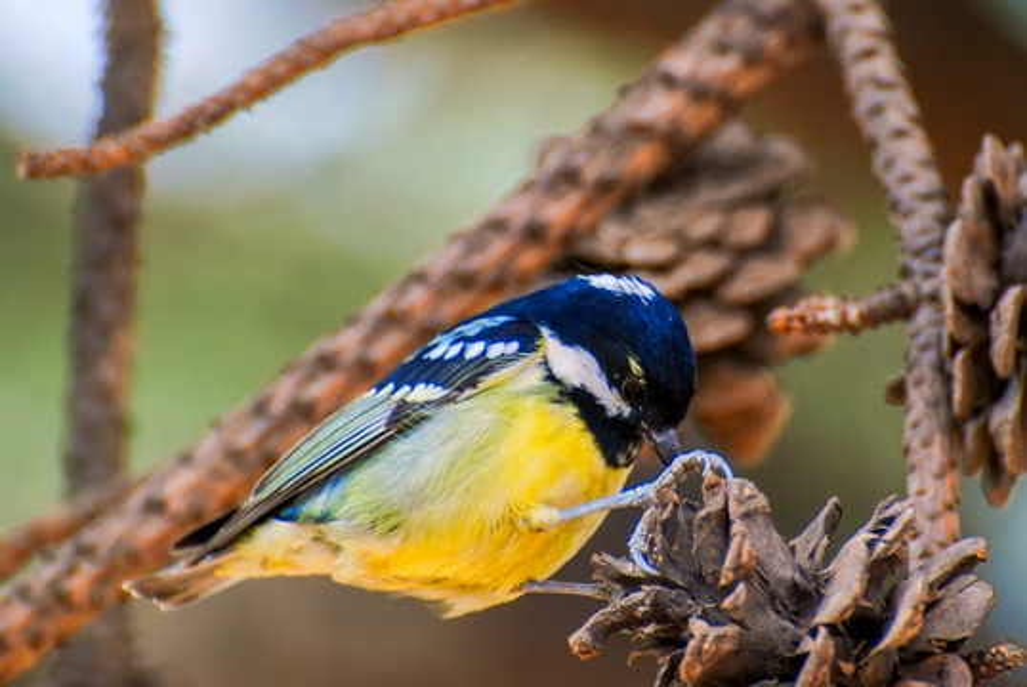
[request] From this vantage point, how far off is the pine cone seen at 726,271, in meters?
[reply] 0.277 meters
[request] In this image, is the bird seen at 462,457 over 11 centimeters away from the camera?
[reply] Yes
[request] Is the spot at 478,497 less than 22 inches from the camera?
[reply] Yes
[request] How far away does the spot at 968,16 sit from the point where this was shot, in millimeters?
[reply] 339 millimeters
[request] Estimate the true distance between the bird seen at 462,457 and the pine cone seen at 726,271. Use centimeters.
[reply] 5.2 centimeters
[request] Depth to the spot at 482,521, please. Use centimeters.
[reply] 26.3 centimeters
